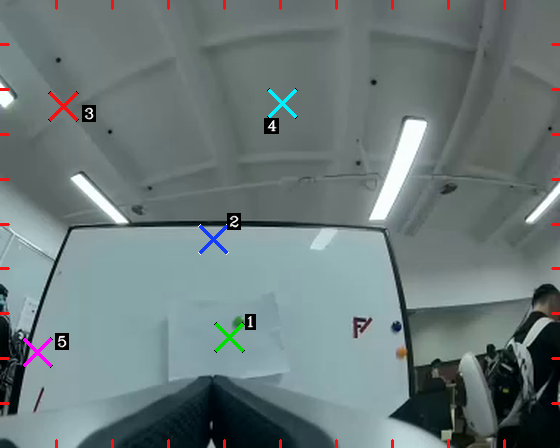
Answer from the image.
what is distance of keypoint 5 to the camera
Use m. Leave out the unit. 0.357
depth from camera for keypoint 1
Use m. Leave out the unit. 0.519
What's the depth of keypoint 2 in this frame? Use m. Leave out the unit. 0.700
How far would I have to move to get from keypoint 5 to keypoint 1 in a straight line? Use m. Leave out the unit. 0.680
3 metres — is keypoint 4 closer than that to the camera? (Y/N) Y
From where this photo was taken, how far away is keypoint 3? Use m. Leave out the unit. 1.771
